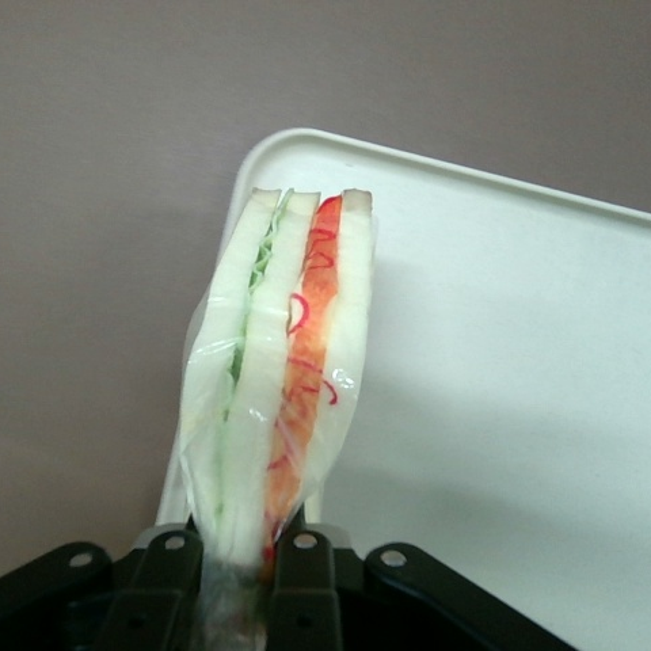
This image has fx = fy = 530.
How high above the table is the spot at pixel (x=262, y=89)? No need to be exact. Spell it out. zero millimetres
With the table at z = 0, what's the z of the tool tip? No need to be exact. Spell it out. one hundred thirty-one millimetres
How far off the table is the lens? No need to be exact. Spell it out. two hundred eighty-seven millimetres
